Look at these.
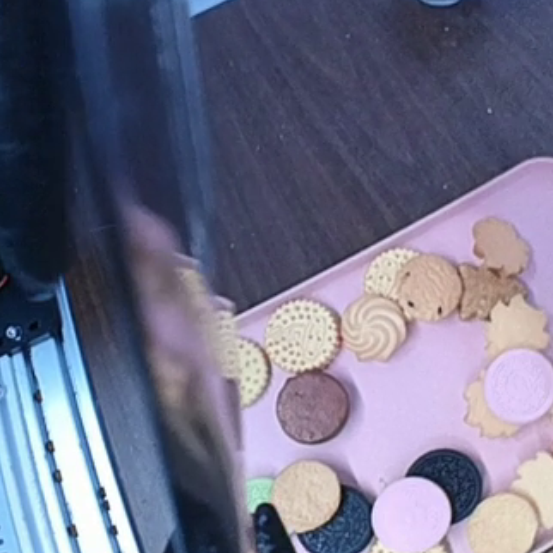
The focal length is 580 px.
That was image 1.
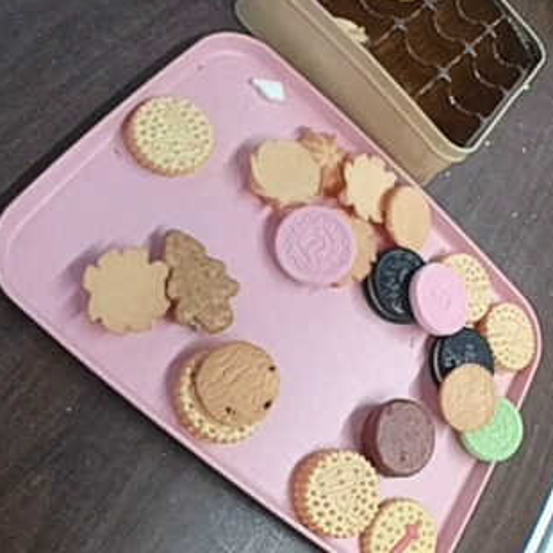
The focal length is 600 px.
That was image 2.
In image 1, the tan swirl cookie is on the right.
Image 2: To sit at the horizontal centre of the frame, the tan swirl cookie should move right.
